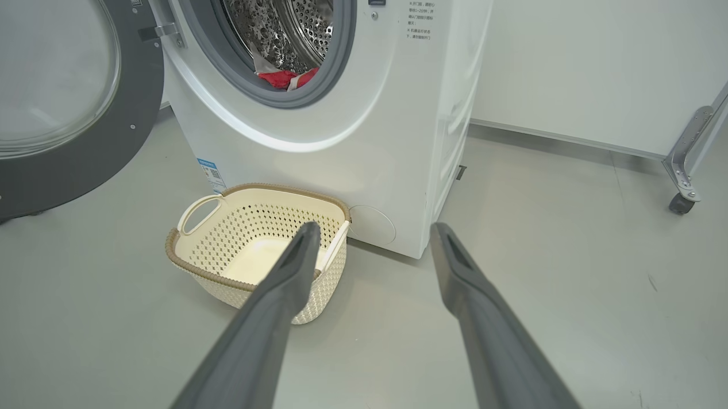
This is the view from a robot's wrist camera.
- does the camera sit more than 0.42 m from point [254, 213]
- Yes
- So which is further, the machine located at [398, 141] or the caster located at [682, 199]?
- The farther one is the caster.
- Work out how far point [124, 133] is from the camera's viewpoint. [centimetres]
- It's 48.0 cm away.
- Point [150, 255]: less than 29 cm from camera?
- No
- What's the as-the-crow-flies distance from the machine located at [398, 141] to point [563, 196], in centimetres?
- Close to 60.2 cm.
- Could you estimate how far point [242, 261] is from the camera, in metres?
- It's roughly 0.605 m from the lens.
